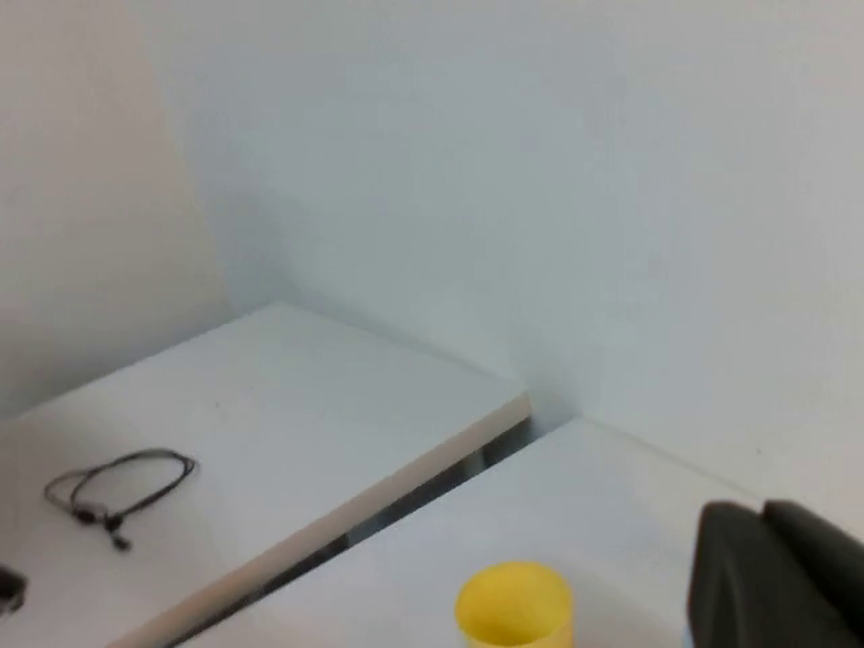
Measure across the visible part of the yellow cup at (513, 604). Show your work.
True size: about 7.9 cm
Opposite edges: (455, 604), (573, 604)
Size in the image = 573 - 455 = 118 px
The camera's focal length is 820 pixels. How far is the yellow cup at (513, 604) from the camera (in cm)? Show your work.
Depth = focal length * true size / size in the image = 820 * 7.9 / 118 = 54.9 cm
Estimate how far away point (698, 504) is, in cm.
73.2
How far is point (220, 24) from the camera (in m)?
1.182
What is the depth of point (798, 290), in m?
0.603
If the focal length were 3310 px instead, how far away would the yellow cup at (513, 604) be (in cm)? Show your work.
Depth = focal length * true size / size in the image = 3310 * 7.9 / 118 = 221.6 cm
